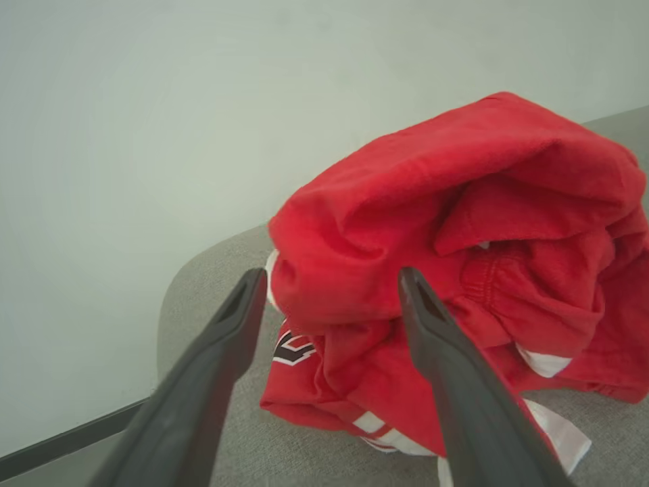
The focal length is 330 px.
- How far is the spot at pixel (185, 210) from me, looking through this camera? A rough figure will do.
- Close to 45 centimetres.
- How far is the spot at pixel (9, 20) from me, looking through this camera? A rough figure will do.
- Close to 30 centimetres.
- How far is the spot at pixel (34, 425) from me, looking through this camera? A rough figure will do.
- Close to 54 centimetres.
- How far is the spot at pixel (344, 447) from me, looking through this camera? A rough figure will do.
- Close to 16 centimetres.
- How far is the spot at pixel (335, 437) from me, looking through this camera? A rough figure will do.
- Close to 17 centimetres.
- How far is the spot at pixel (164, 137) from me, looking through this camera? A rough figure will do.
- Close to 40 centimetres.
